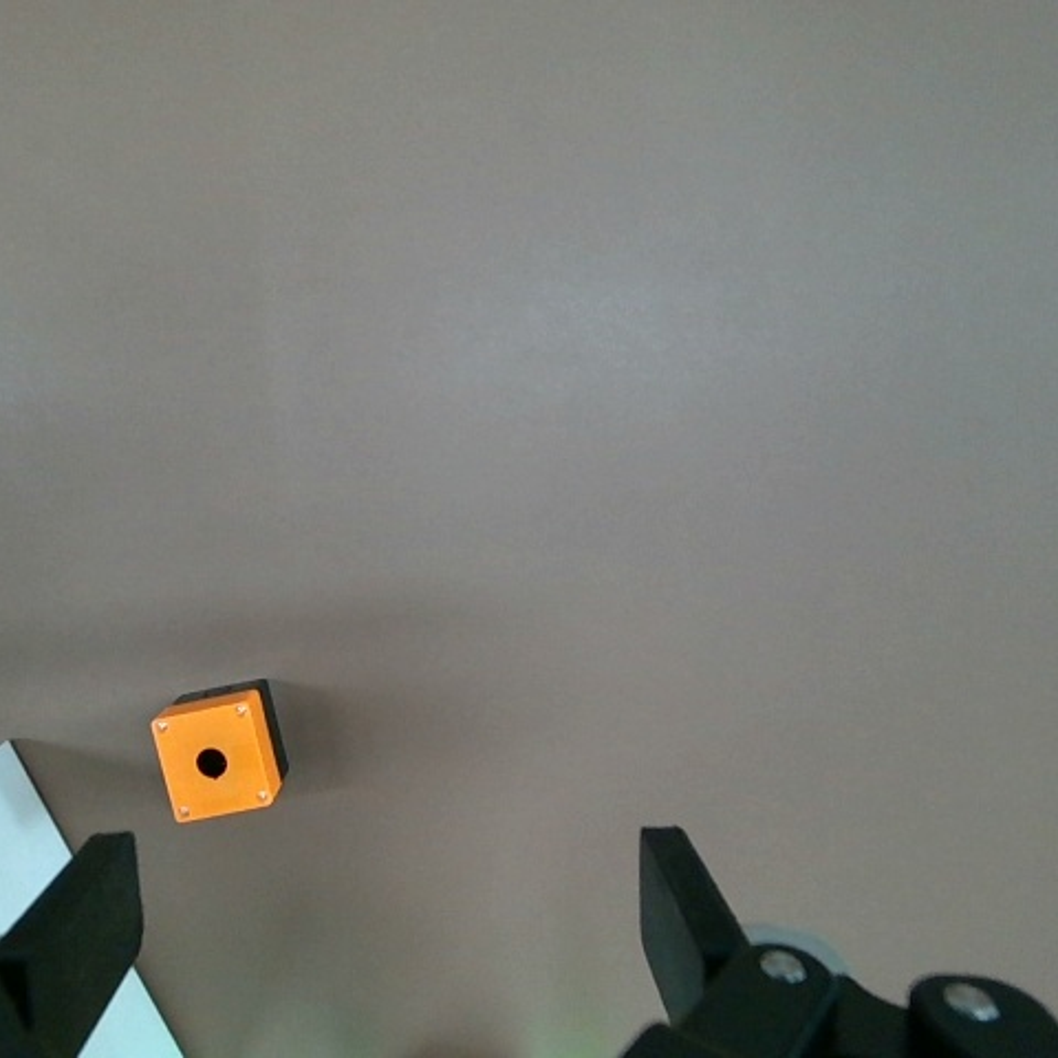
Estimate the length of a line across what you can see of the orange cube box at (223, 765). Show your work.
Physical size ~ 8.8 cm
Edges: (205, 690), (235, 810)
Size in pixels = sqrt((235 - 205)**2 + (810 - 690)**2) = 124 px
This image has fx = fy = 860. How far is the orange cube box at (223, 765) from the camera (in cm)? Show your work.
Depth = focal length * physical size / size in pixels = 860 * 8.8 / 124 = 61.0 cm
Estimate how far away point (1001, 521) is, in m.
0.626
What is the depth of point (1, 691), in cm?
65.9
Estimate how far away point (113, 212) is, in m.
0.617
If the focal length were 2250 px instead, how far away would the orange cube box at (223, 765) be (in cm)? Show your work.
Depth = focal length * physical size / size in pixels = 2250 * 8.8 / 124 = 159.7 cm
